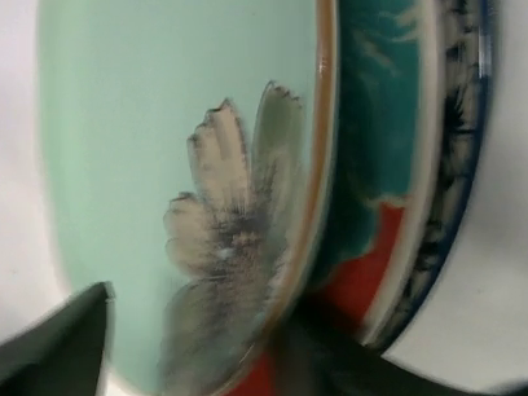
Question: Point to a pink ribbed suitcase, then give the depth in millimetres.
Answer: can't see any pink ribbed suitcase

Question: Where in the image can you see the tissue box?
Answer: no tissue box in view

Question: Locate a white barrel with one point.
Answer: not in view

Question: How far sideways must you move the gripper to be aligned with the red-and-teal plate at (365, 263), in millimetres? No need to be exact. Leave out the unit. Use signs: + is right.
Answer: +41

